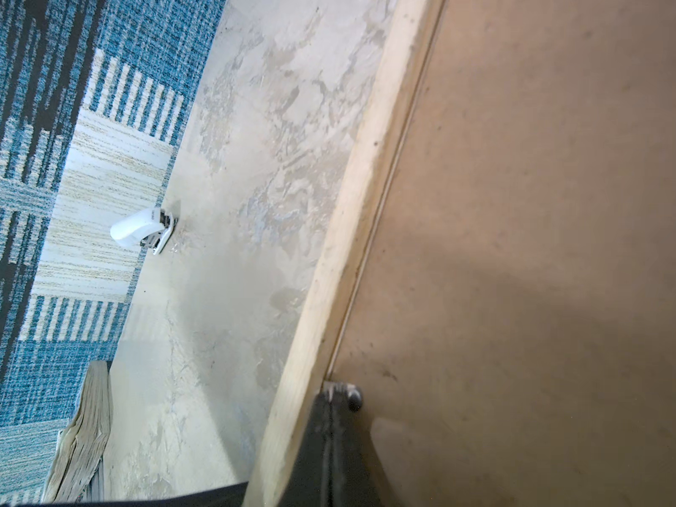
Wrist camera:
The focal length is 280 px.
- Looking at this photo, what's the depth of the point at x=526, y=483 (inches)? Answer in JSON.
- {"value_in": 2.6}
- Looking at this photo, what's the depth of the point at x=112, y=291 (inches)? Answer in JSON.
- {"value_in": 17.5}
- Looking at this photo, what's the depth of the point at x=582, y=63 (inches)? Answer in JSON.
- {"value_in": 2.9}
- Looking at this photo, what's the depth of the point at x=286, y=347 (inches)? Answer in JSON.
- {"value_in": 5.6}
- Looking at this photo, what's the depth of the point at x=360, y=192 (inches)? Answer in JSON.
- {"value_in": 4.2}
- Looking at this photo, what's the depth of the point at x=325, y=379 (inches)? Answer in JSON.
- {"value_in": 4.3}
